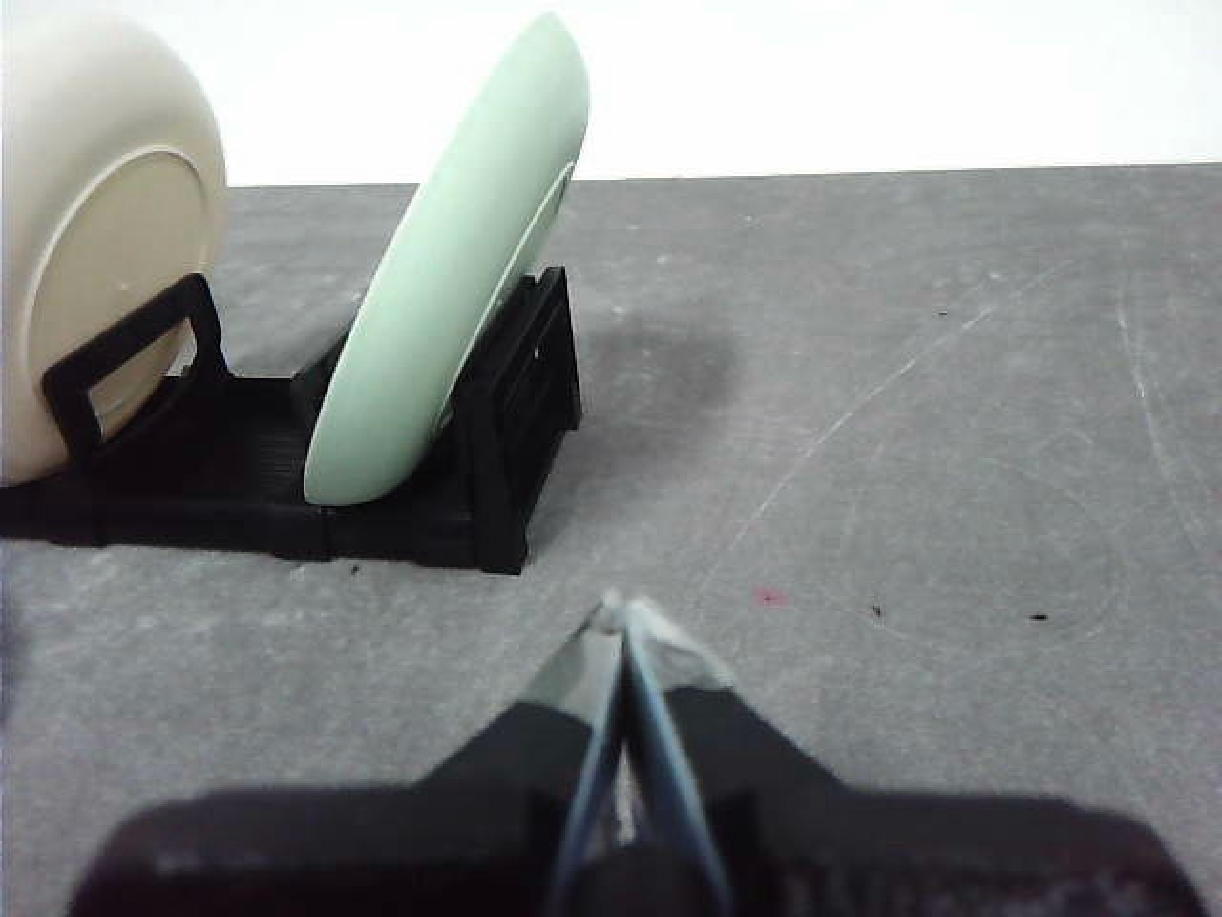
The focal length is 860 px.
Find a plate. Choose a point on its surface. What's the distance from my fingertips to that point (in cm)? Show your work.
Where the fingertips would meet: at (625, 621), depth ≈ 13.4 cm
Plate: at (468, 237), depth ≈ 24.4 cm
Forward = object depth − fingertip depth = 24.4 − 13.4 = 11.0 cm
Right of the fingertips ≈ -4.5 cm
Down from the fingertips ≈ -8.8 cm
Straight-line distance = √(forward² + right² + down²) = √(11.0² + (-4.5)² + (-8.8)²) = 14.8 cm
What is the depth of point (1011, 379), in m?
0.417
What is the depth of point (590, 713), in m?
0.093
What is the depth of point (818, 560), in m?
0.318
